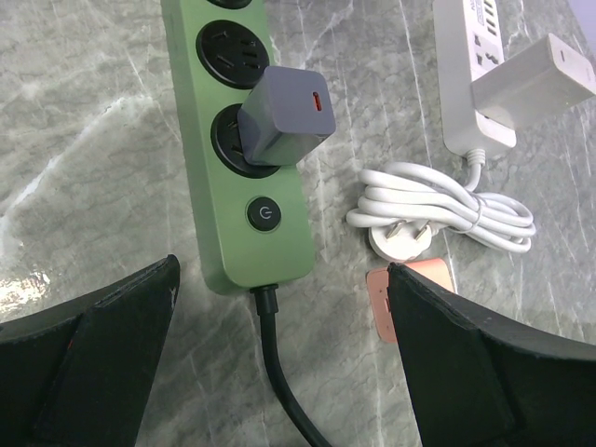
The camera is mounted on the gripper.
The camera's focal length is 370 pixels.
- Which side border of the image, left or right, has less space between it and the white power strip at 467,23?
- right
- Pulled directly away from the camera, would the grey charger lead the way ahead of the white power strip at 467,23?
- no
- With y measured upward from the image's bottom edge, which of the white power strip at 467,23 or the grey charger comes first when sorting by y ascending?
- the grey charger
- If the screen darkens row by row starting at the bottom, which of the grey charger or the white power strip at 467,23 goes dark first?
- the grey charger
- Should a person facing the camera turn left to look at the white power strip at 467,23?
- yes
